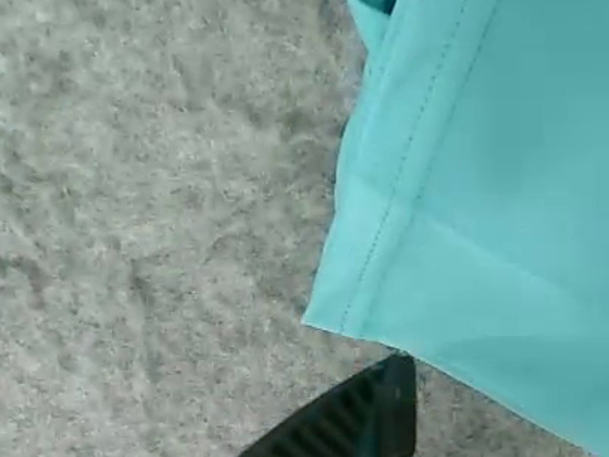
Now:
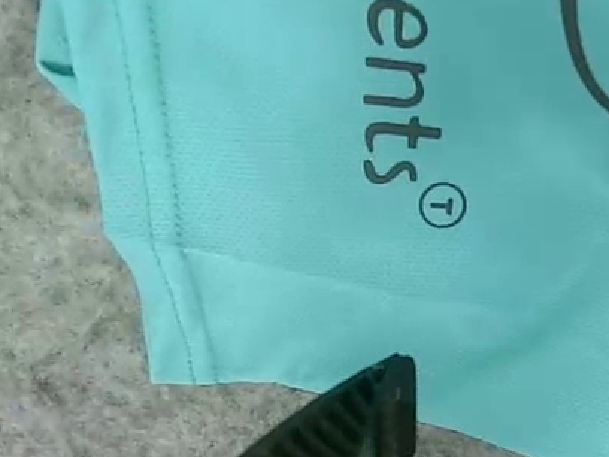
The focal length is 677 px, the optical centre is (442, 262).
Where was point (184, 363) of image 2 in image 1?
[340, 312]
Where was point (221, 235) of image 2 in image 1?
[453, 208]
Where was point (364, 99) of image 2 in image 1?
out of view
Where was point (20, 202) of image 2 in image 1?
[189, 96]
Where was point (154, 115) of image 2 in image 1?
[453, 79]
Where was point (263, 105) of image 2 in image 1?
[559, 101]
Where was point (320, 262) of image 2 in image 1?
[531, 258]
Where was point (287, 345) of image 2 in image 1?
[453, 324]
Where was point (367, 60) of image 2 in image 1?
out of view
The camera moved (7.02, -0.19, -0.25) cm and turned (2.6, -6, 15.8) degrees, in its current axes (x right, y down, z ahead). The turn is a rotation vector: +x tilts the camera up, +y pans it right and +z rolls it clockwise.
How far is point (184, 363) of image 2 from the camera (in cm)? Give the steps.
Match in image 1: (340, 312)
Lens distortion: small
Without the rotation = (340, 312) rotated by (-2.6, 6, -15.8) degrees = (432, 358)
Disparity in x = 432 - 184 = 248 px
Pixels from centre = 432 - 442 = -10 px
Depth = (focal length * move right - pixels from centre * move ahead) / disparity = (677 * 7.02 - (-10) * (-0.25)) / 248 = (4752.54 - 2.5) / 248 = 4750.04 / 248 = 19.2 cm
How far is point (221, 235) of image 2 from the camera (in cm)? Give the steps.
Match in image 1: (453, 208)
Lens distortion: small
Without the rotation = (453, 208) rotated by (-2.6, 6, -15.8) degrees = (512, 228)
Disparity in x = 512 - 221 = 291 px
Pixels from centre = 512 - 442 = 70 px
Depth = (focal length * move right - pixels from centre * move ahead) / disparity = (677 * 7.02 - 70 * (-0.25)) / 291 = (4752.54 - (-17.5)) / 291 = 4770.04 / 291 = 16.4 cm
